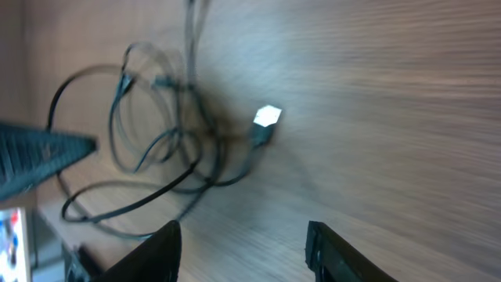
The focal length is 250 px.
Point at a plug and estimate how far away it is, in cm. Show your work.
Pixel: (267, 117)
Edge pixels: (255, 147), (271, 106)
Size in the image = √((271 − 255)² + (147 − 106)²) = 44 px
Actual size ≈ 3.7 cm
Distance from the camera = focal length × actual size ÷ size in the image = 250 × 3.7 ÷ 44 = 21.0 cm
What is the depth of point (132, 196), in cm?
36.7
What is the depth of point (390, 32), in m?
0.146
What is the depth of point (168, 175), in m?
0.303
